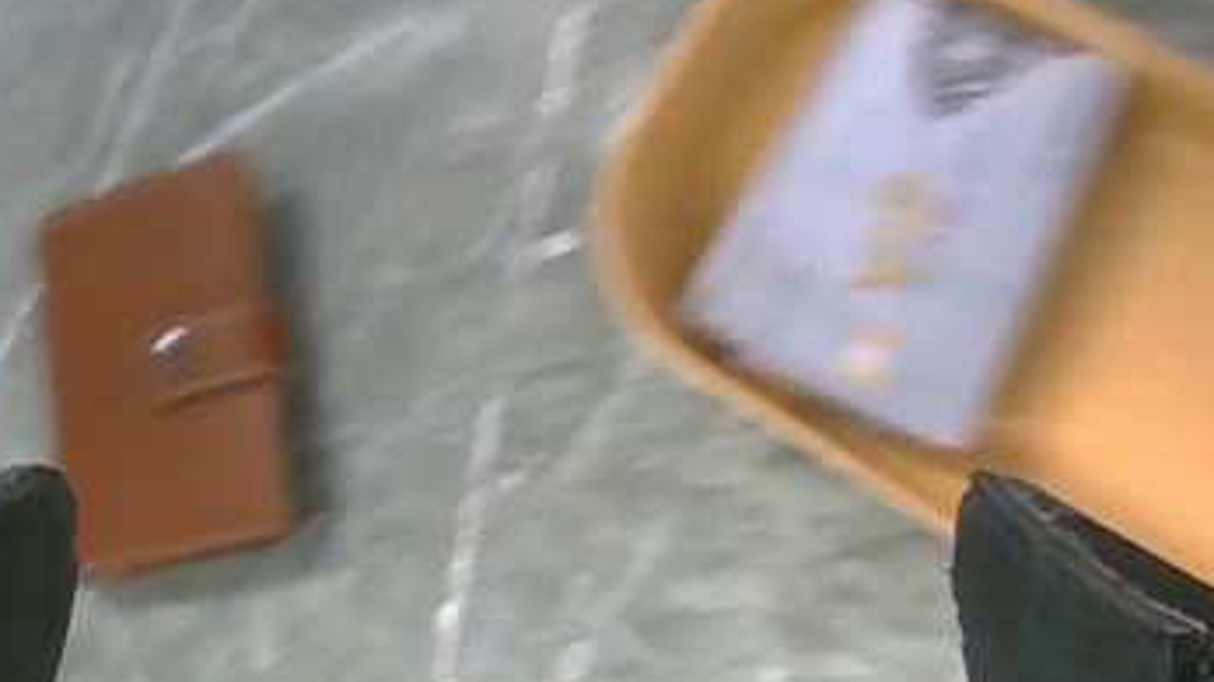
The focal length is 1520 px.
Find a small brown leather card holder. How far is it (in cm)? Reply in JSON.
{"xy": [166, 323], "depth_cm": 40.6}
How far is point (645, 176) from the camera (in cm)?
33.7
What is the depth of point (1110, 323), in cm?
32.0
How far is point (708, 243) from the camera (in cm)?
34.6
